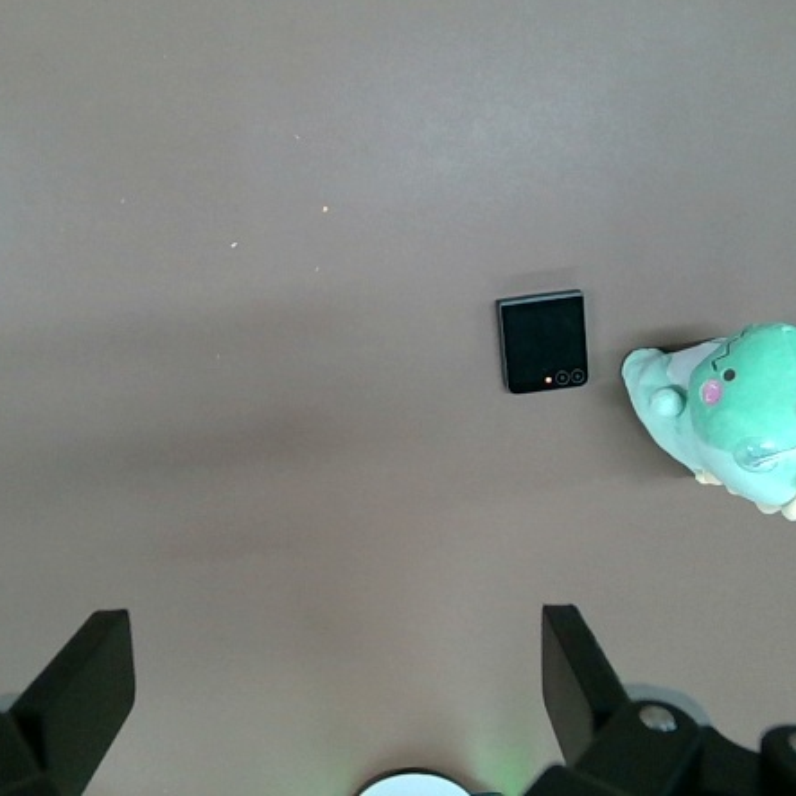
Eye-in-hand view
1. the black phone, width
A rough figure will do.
about 7 centimeters
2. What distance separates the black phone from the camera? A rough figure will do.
about 59 centimeters
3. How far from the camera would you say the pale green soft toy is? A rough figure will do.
about 45 centimeters
